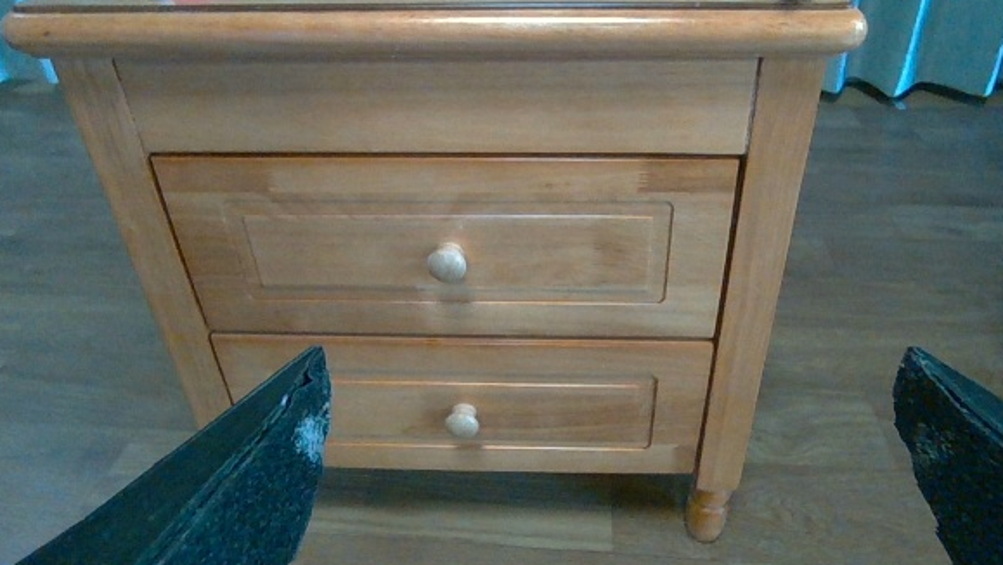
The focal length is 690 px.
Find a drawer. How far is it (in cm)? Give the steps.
Location: (297, 245)
Edges: (178, 243), (725, 248)
Apparent span = √((725 - 178)² + (248 - 243)²) = 547 px
Real span ≈ 37.1 cm
Distance from the camera = focal length · real span / apparent span = 690 · 37.1 / 547 = 46.8 cm
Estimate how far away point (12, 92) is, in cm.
164.3
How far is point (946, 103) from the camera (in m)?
1.52
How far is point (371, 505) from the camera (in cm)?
67.8
